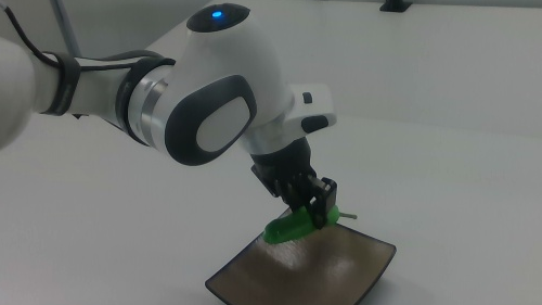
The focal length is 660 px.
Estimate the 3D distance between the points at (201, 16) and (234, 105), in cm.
10.4
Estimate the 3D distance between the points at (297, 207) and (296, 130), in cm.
18.9
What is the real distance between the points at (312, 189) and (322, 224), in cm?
5.7
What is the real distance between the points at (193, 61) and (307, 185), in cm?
24.4
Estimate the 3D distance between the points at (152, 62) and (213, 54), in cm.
9.6
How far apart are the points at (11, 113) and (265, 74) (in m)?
0.28
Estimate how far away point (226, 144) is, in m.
0.71
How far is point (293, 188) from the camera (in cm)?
85.9
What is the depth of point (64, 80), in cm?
68.4
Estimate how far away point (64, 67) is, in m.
0.68
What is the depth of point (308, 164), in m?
0.84
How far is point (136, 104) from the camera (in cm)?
70.7
